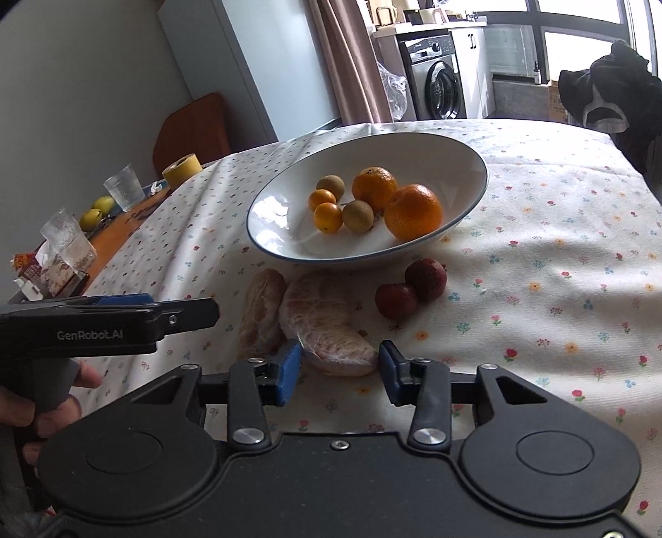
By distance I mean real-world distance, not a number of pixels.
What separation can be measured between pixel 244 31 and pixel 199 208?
0.80m

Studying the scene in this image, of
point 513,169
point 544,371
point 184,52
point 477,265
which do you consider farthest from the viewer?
point 184,52

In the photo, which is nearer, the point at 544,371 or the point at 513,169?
the point at 544,371

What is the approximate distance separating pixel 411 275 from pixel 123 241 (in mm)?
526

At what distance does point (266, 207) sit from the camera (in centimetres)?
27.7

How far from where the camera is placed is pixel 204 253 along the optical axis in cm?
31.4

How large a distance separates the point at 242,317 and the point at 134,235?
13.84 inches

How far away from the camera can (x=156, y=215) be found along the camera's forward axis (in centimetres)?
45.2

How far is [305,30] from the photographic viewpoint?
89.6 cm

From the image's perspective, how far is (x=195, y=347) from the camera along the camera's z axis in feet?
0.70

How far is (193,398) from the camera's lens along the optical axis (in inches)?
2.82

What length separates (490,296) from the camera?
6.82 inches

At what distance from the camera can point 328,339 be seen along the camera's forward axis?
0.14 metres

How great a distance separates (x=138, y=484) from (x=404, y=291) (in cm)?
15.8

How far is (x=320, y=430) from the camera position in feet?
0.47

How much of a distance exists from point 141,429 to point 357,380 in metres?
0.12

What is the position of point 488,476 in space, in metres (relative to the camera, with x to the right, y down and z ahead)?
(0.026, 0.036, 0.041)

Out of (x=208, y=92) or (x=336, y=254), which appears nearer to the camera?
(x=336, y=254)

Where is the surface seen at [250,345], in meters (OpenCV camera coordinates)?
(-0.052, 0.043, 0.174)

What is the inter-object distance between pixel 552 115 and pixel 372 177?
7.526ft

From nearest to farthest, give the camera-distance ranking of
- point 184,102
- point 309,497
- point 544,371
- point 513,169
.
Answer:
point 309,497, point 544,371, point 513,169, point 184,102

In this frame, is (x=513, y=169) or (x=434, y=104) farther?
(x=434, y=104)

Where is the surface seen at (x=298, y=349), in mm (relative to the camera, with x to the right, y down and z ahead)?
(-17, 32, 124)
